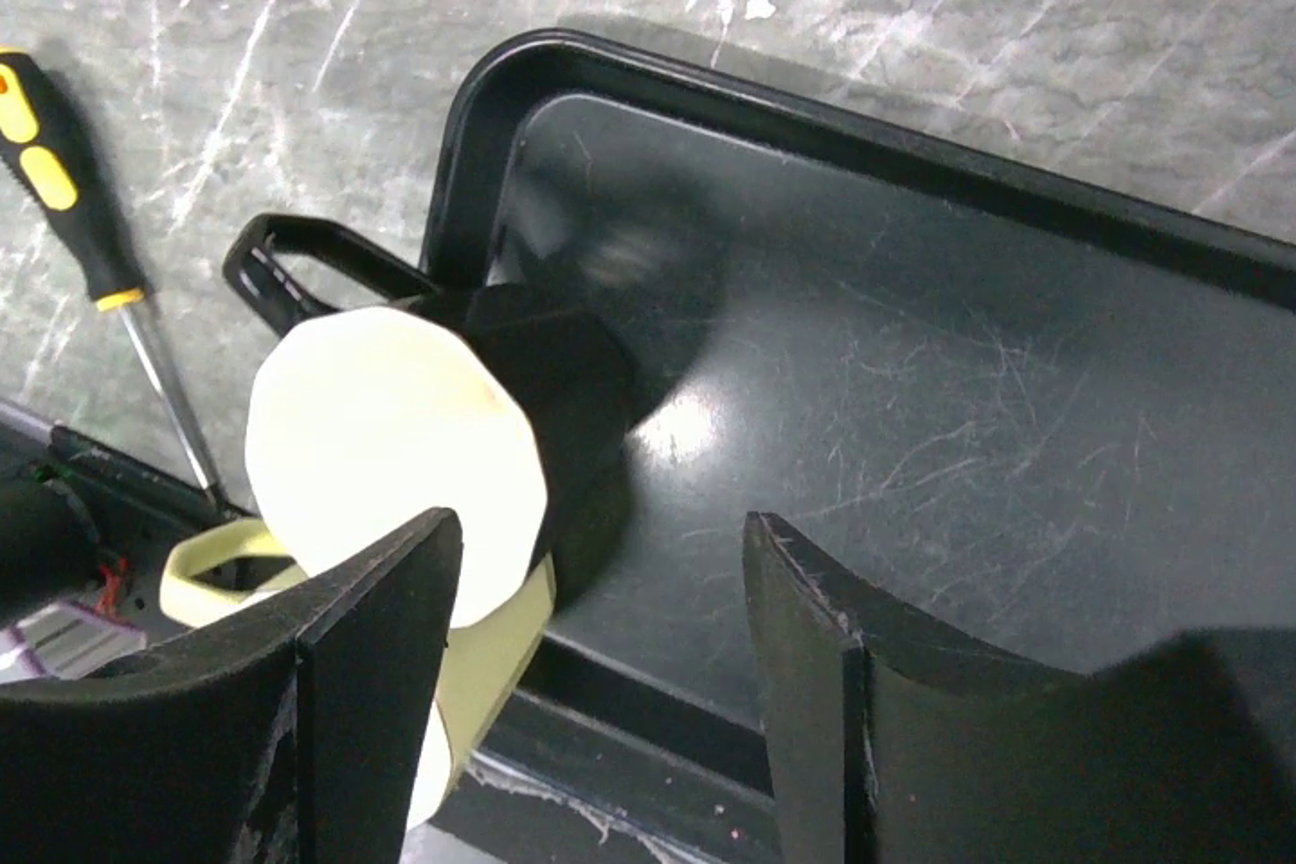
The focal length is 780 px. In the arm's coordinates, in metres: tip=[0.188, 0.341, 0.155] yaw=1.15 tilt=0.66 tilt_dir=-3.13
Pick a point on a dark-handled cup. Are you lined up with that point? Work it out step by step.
Dark-handled cup: at (396, 452)
Where the gripper would land if it went straight down: (741, 378)
Offset right in the image ≈ -0.064 m
Offset up in the image ≈ 0.001 m
Image right, in the arm's axes = (cos(yaw), sin(yaw)) = (cos(1.15), sin(1.15)) = (0.408, 0.913)
Image up, in the arm's axes = (-sin(yaw), cos(yaw)) = (-0.913, 0.408)
Move = offset right × image right + offset up × image up = -0.064 × (0.408, 0.913) + 0.001 × (-0.913, 0.408) = (-0.027, -0.058) m
New position = tip + move = (0.188, 0.341) + (-0.027, -0.058) = (0.161, 0.283) m
Distance to move = √((-0.027)² + (-0.058)²) = 0.064 m
Lined up (within 0.02 m)? 0.064 ≥ 0.02, so no
